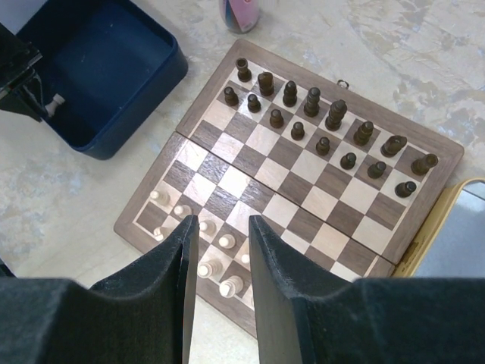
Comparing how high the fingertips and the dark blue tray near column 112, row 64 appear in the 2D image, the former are lower.
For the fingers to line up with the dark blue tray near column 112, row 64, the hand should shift 161 mm left.
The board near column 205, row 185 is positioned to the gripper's left.
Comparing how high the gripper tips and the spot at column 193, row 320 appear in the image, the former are higher.
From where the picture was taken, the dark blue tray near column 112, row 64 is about 467 mm away.
